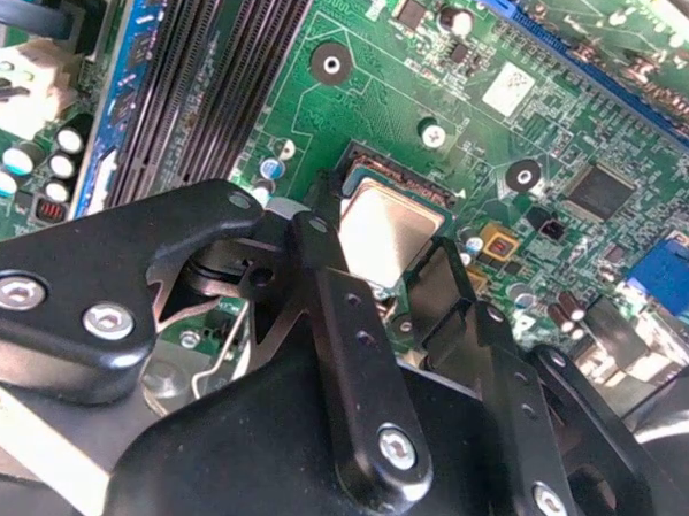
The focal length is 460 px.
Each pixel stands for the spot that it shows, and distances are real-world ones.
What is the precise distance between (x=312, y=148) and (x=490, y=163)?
0.060 m

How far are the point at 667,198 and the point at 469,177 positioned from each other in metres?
0.077

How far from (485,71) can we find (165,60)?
9.2 cm

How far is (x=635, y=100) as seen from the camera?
0.132m

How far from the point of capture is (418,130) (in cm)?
14.4

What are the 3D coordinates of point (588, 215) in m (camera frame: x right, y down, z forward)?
(0.089, -0.016, 0.165)

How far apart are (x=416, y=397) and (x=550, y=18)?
91 mm

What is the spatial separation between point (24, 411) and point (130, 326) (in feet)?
0.055

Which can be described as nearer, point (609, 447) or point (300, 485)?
point (300, 485)

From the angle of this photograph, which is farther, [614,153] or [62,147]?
[614,153]

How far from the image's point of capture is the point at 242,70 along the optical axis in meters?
0.128

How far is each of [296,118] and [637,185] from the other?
0.401ft

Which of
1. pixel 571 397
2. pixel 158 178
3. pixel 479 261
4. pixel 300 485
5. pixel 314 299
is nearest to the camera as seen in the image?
pixel 300 485

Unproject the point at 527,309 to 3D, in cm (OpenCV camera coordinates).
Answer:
(7.6, 2.2, 18.9)

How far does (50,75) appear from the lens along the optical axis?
109 mm

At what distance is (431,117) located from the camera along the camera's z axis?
0.142 m

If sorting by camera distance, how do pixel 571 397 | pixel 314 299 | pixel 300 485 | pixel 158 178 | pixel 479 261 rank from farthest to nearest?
pixel 479 261, pixel 158 178, pixel 571 397, pixel 314 299, pixel 300 485

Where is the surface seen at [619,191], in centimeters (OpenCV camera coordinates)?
(9.7, -2.4, 15.9)

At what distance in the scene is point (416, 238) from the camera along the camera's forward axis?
0.499ft

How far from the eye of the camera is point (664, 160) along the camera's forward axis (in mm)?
156

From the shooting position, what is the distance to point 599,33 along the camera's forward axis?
9.1 cm

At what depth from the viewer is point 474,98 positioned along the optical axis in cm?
13.9

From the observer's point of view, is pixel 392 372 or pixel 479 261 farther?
pixel 479 261
